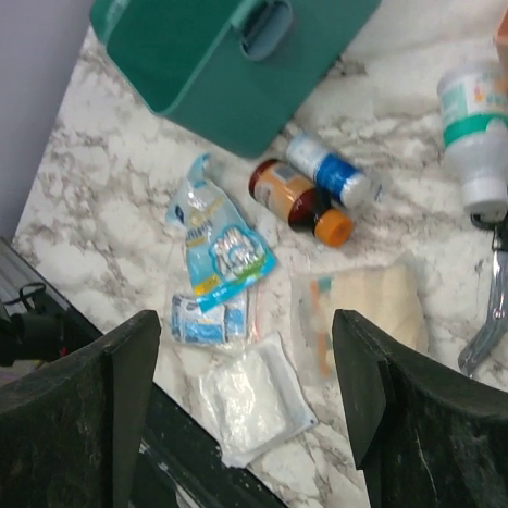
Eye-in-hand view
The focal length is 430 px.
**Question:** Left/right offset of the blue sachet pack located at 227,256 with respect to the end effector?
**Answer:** Left 0.027 metres

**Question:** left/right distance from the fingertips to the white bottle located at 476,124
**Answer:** Right 0.150 metres

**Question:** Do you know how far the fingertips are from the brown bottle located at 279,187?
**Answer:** About 0.236 metres

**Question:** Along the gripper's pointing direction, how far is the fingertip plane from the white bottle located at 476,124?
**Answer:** About 0.166 metres

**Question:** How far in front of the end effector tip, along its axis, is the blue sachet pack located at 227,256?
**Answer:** About 0.194 metres

